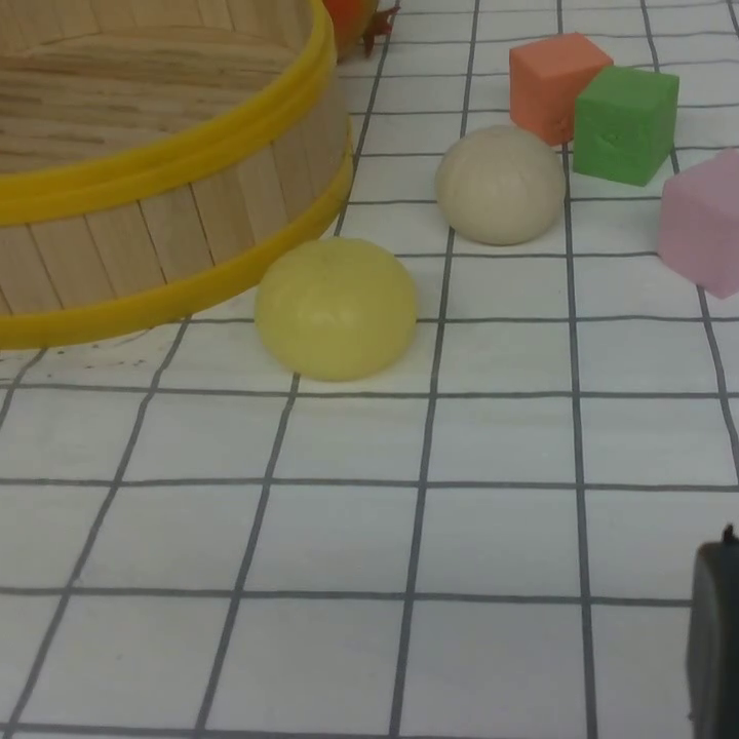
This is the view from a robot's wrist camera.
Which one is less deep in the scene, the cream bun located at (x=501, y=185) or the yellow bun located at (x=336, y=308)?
The yellow bun.
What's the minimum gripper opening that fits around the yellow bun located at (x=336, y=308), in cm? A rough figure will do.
6 cm.
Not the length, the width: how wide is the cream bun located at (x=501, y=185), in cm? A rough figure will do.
5 cm.
